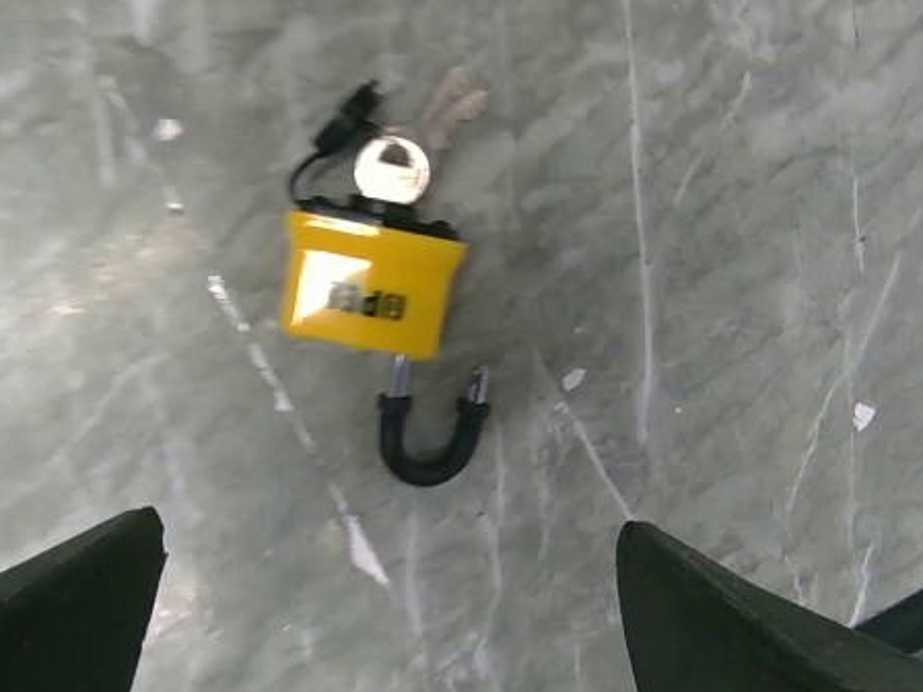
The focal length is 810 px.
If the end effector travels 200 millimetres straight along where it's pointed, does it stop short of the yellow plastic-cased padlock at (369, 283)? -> no
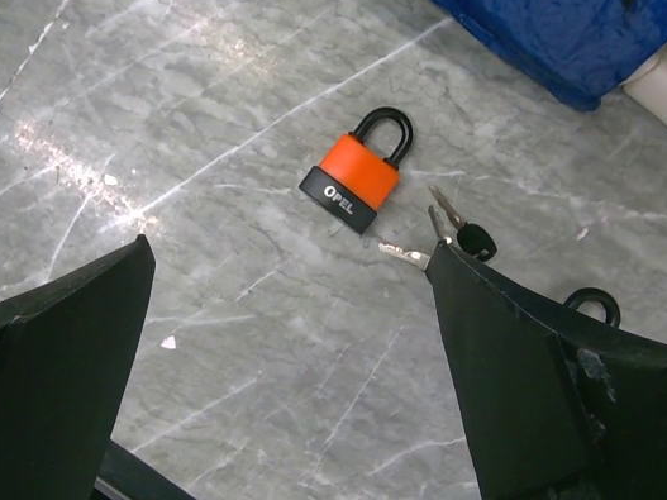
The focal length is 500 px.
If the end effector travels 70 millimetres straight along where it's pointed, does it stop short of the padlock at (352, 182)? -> yes
